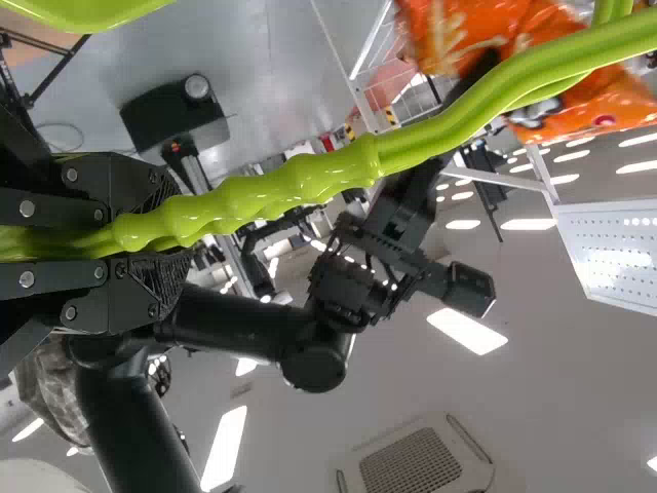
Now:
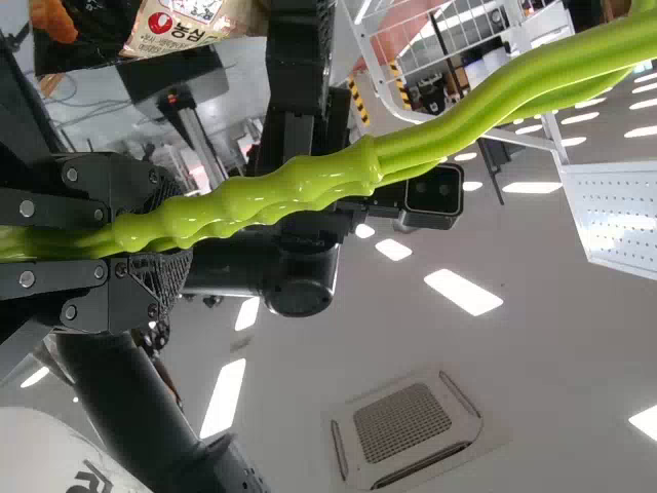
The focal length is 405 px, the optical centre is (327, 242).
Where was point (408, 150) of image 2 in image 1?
moved
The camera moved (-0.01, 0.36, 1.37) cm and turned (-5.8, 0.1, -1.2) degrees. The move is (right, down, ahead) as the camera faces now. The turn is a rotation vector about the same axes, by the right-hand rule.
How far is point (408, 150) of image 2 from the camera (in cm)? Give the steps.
Match in image 1: it moved, so can't triangulate
Depth by eye ≈ 12.0 cm
